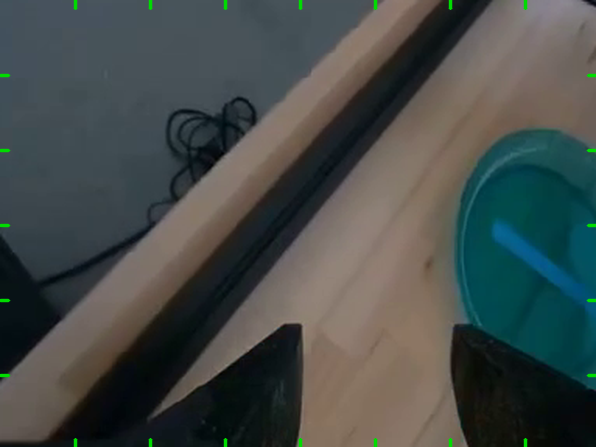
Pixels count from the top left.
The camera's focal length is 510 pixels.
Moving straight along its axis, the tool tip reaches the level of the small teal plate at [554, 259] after 178mm.
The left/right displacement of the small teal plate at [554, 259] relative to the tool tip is 114mm to the right.
